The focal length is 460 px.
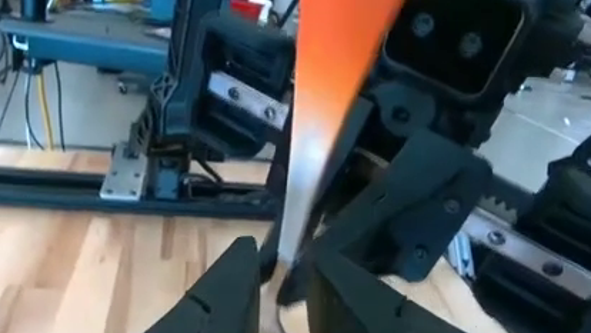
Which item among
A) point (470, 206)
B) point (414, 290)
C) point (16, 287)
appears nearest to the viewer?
point (470, 206)

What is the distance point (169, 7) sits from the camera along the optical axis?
110.3cm

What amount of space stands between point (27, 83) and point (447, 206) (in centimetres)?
107.8

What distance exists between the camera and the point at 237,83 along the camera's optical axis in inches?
8.20

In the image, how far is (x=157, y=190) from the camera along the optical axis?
1.900 feet

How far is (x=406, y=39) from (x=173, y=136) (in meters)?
0.417

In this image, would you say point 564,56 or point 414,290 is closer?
point 564,56

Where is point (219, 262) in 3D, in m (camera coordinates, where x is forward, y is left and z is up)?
(0.089, 0.015, -0.019)

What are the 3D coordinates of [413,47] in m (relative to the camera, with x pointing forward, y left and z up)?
(0.176, -0.042, 0.043)

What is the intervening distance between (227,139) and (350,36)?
0.156 metres

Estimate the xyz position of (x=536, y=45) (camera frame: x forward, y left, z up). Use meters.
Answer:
(0.160, -0.078, 0.039)

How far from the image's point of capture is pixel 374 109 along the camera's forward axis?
180 millimetres

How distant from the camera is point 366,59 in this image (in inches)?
2.93

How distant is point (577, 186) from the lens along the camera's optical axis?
15.9 cm

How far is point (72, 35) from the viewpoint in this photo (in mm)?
840

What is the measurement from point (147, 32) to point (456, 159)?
3.006ft

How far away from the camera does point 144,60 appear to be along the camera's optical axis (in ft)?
2.754

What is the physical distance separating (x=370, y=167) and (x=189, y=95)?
9.3 cm

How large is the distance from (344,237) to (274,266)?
0.081ft

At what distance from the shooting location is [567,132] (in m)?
4.055

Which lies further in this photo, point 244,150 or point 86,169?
point 86,169

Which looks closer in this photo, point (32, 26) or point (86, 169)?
point (86, 169)

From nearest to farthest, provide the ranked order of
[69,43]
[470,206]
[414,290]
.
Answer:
[470,206] < [414,290] < [69,43]
